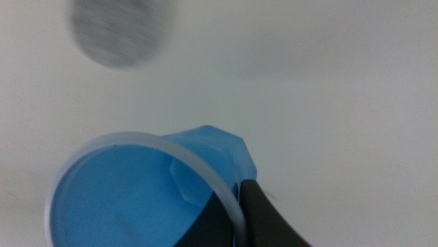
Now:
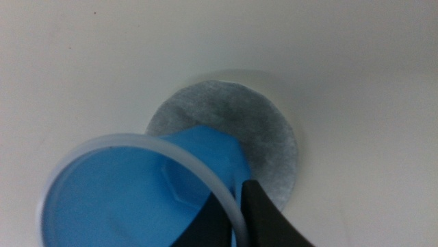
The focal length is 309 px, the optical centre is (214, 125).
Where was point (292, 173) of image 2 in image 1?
[175, 18]
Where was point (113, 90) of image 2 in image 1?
out of view
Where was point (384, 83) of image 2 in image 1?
out of view
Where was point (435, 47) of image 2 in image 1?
out of view
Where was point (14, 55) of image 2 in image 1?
out of view
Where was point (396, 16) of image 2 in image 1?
out of view
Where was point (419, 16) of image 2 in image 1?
out of view
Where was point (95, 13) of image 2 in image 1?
out of view
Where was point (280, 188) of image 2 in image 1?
[169, 29]
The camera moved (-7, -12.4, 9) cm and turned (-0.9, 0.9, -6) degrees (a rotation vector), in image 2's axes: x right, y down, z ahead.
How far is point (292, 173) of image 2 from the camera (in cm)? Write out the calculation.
Same point in image 1: (175, 18)
Lens distortion: small
With the camera's turn undone = (175, 18) rotated by (0.9, -0.9, 6) degrees = (182, 9)
Disparity in y = 9 − 173 = -164 px
Pixels from centre = 9 − 125 = -116 px
Depth = (focal length × move down − pixels from centre × move ahead) ÷ disparity = (309 × (-12.4) − (-116) × 9) ÷ (-164) = (-3831.6 − (-1044)) ÷ (-164) = -2787.6 ÷ (-164) = 17.0 cm
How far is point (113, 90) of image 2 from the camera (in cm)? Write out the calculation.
Same point in image 1: out of view, so can't triangulate
Estimated depth ≈ 19.1 cm
